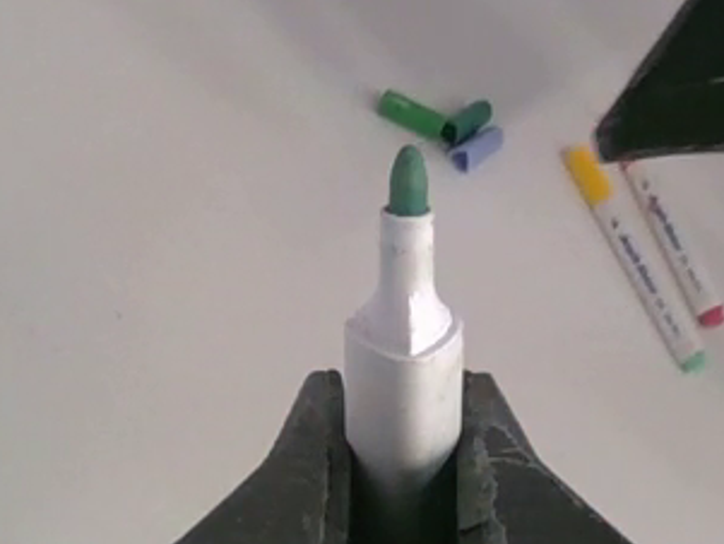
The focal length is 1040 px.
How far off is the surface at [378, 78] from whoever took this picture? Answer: 48.5 centimetres
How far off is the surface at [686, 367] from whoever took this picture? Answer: 46.8 centimetres
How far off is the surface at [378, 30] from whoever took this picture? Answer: 50.2 centimetres
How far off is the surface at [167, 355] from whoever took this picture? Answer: 36.7 centimetres
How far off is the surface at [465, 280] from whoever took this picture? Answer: 44.2 centimetres
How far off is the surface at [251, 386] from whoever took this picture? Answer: 37.4 centimetres
